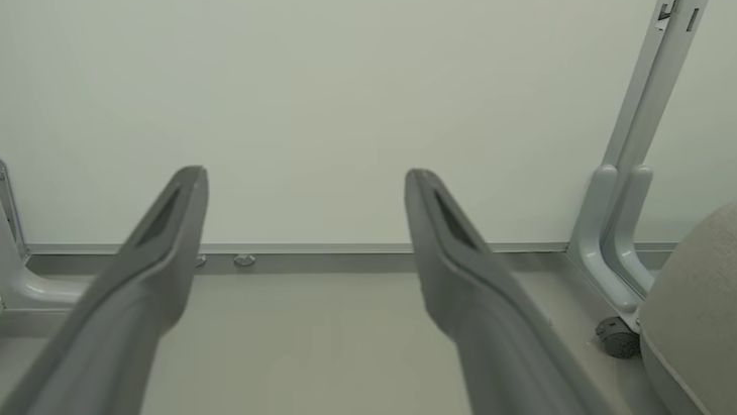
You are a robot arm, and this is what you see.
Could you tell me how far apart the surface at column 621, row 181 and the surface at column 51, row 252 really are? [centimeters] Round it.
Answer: It's about 93 centimeters.
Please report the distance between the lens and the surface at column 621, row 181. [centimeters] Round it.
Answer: 88 centimeters.
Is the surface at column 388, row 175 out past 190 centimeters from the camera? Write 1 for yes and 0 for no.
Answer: 0
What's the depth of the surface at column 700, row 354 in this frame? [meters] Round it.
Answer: It's roughly 0.62 meters from the lens.
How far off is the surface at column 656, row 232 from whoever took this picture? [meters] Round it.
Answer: Looks like 0.97 meters.
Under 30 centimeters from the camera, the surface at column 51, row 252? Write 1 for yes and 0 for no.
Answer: 0
